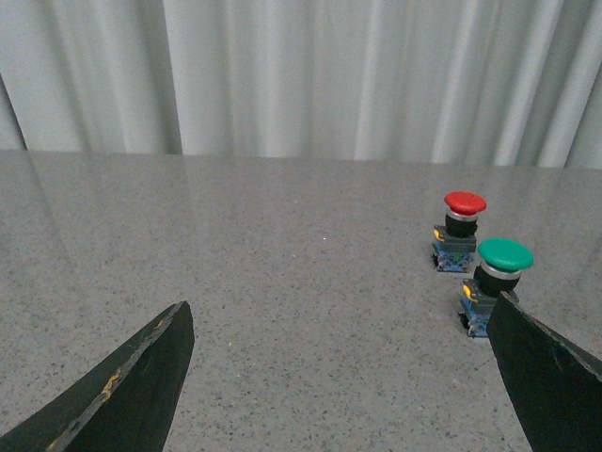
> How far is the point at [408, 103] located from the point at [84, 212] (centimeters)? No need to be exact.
54 centimeters
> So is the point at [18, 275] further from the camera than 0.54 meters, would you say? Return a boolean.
false
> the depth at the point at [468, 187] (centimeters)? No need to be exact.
59 centimeters
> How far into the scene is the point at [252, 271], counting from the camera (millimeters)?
378 millimeters
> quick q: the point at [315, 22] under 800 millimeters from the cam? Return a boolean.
true
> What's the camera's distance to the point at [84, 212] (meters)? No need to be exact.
0.49 meters
